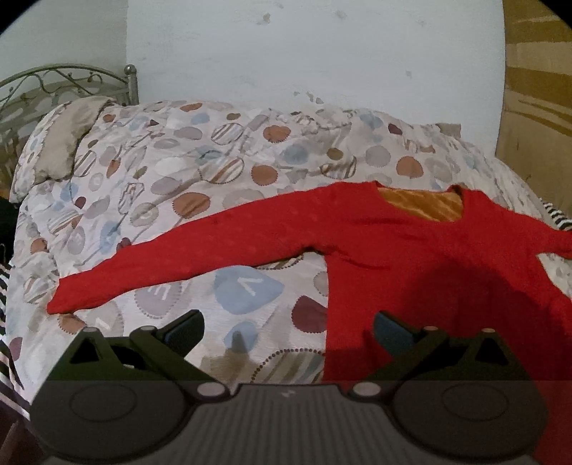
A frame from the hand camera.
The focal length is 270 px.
In camera coordinates, the spot at (338, 148) has a depth of 547 mm.
In camera coordinates, the spot at (441, 149) has a depth of 562 mm.
In camera coordinates, the quilt located at (215, 165) has a depth of 468 mm.
In camera coordinates, the spot at (407, 187) has a depth of 454 mm.
In camera coordinates, the spot at (189, 43) has a depth of 1154 mm.
In camera coordinates, the spot at (82, 262) has a depth of 364 mm.
The segment joining the quilt located at (215, 165) and the spot at (441, 149) has a length of 545 mm.
